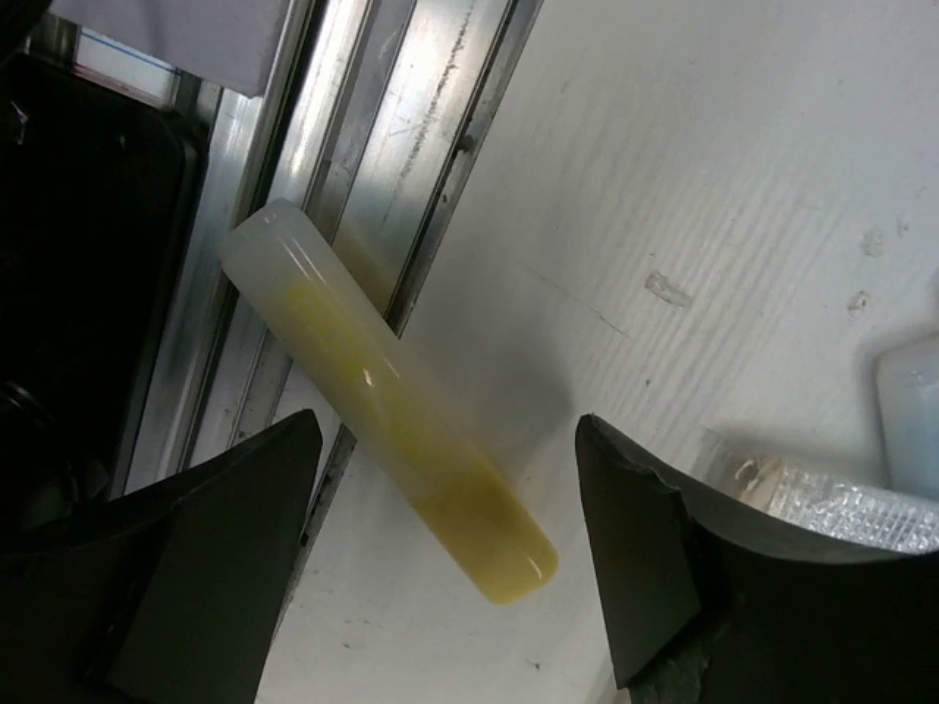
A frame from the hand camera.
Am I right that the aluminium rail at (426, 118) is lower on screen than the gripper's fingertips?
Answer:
No.
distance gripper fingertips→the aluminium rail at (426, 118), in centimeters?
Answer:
The distance separating the aluminium rail at (426, 118) from the fingertips is 7.4 cm.
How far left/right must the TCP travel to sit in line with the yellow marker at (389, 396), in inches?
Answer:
The side offset from the fingertips to the yellow marker at (389, 396) works out to 0.5 in left.
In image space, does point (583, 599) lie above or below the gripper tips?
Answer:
In the photo, point (583, 599) is below the gripper tips.
